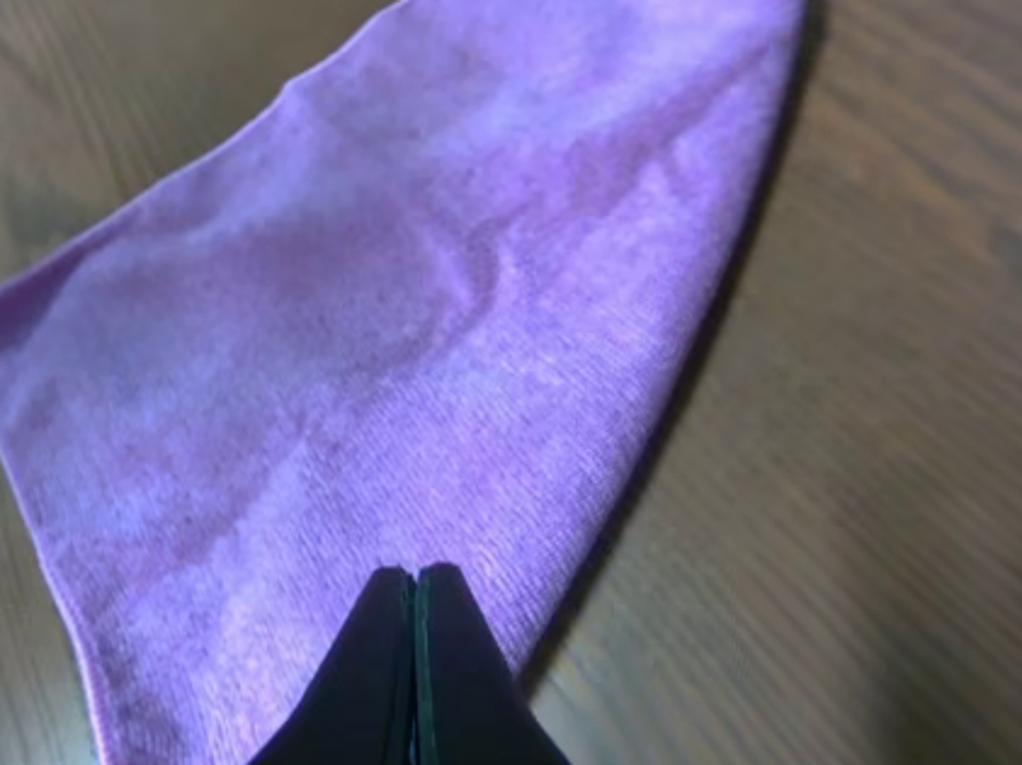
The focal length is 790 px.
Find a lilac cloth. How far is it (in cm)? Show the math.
Pixel: (319, 377)
Edges: (63, 617), (780, 97)
Apparent size = √((780 − 63)² + (617 − 97)²) = 886 px
Physical size ≈ 26.4 cm
Depth = focal length × physical size / apparent size = 790 × 26.4 / 886 = 23.5 cm
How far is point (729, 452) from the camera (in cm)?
20.3
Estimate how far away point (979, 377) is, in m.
0.192
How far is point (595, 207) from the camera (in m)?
0.238
